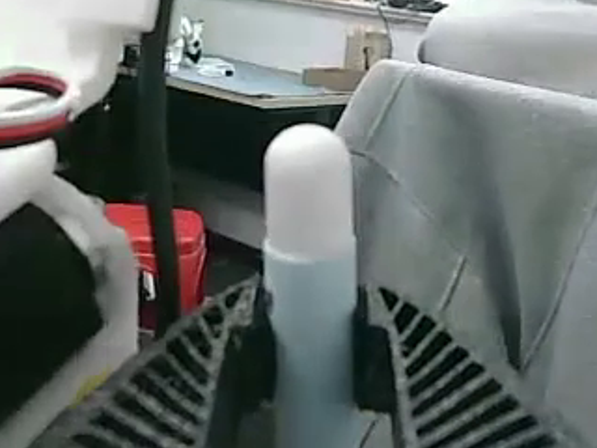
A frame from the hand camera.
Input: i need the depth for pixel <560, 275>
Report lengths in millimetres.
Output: ~565 mm.
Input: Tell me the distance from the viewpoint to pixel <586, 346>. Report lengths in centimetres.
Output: ~55.7 cm.
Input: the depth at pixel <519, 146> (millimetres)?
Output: ~551 mm.
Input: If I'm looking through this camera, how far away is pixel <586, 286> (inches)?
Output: ~21.6 in.
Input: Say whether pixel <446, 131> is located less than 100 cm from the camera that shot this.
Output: Yes.
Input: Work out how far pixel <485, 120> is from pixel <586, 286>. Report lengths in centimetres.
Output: ~12.8 cm.
